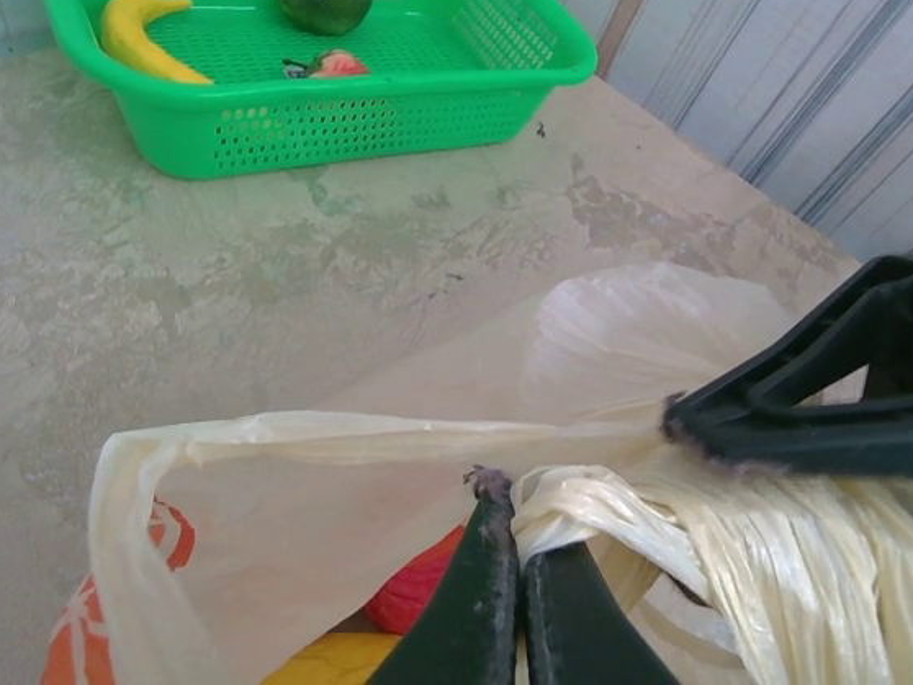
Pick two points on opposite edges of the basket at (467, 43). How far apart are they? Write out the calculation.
True size ≈ 36.9 cm
Edge pixels: (58, 39), (589, 39)
Size in pixels = 589 - 58 = 531 px
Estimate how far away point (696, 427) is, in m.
0.117
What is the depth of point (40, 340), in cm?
32.2
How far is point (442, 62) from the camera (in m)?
0.606
